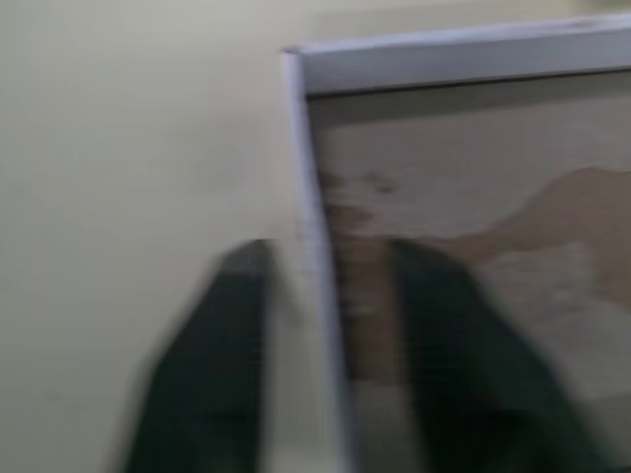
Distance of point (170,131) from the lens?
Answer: 11.1 centimeters.
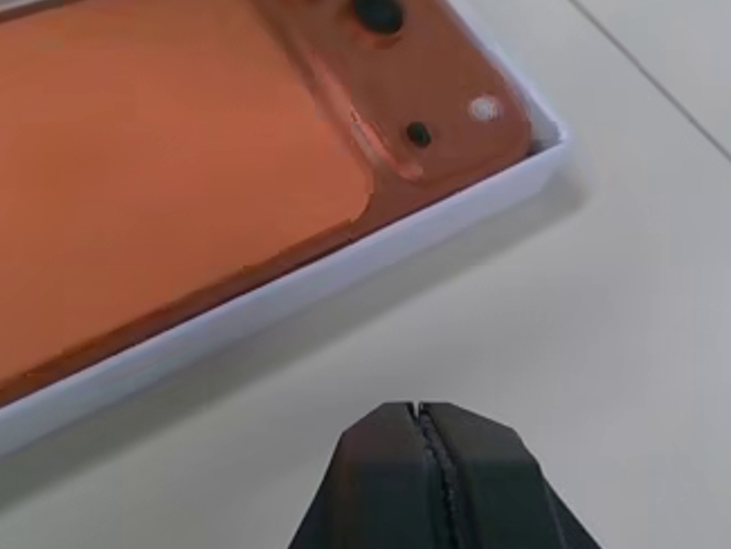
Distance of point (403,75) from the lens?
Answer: 22.1 centimeters.
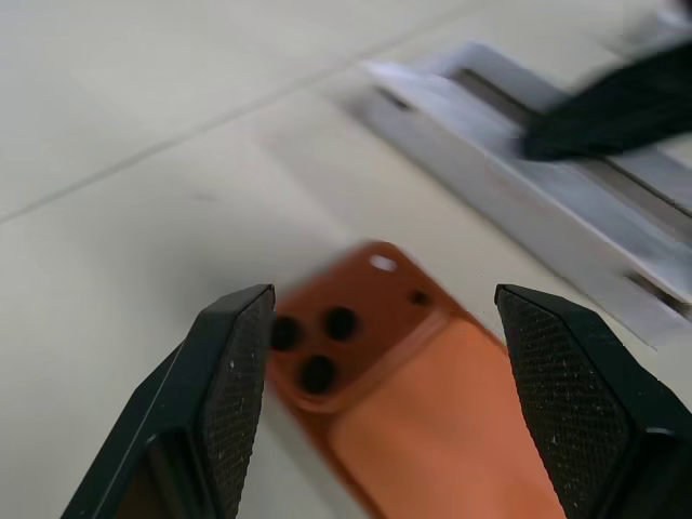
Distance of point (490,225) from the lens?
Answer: 21.2 centimeters.
